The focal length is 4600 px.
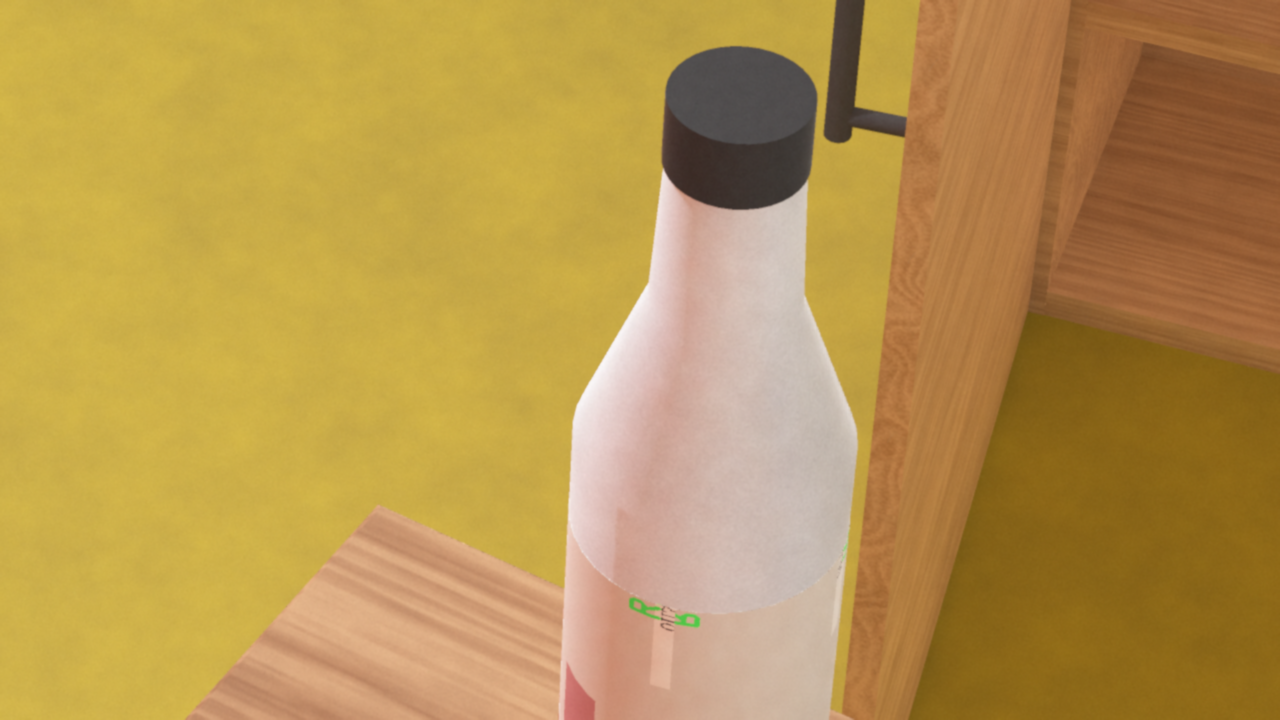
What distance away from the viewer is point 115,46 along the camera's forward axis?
95.48 inches

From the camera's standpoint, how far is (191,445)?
2.210 metres

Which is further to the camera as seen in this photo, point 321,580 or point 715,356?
point 321,580

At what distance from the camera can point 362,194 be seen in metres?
2.348

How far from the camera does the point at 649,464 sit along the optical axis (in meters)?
0.942

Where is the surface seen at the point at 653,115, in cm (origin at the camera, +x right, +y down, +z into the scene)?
(0.7, -12.8, 240.4)

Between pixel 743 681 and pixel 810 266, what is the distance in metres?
1.353

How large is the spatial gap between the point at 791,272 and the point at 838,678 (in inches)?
47.54

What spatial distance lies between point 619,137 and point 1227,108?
31.8 centimetres

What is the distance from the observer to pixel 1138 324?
2289mm

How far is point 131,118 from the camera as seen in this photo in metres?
2.383

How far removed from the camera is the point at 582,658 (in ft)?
3.252

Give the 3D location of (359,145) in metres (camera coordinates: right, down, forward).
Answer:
(-0.145, -0.111, 2.376)

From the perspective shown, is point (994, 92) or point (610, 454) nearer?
point (610, 454)

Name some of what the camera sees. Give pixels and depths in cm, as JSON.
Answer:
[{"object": "bottle", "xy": [714, 433], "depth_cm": 93.5}]

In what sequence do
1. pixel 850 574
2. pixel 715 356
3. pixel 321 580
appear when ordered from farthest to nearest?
1. pixel 850 574
2. pixel 321 580
3. pixel 715 356

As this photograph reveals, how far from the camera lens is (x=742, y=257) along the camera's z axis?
0.912m

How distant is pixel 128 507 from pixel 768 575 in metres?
1.251
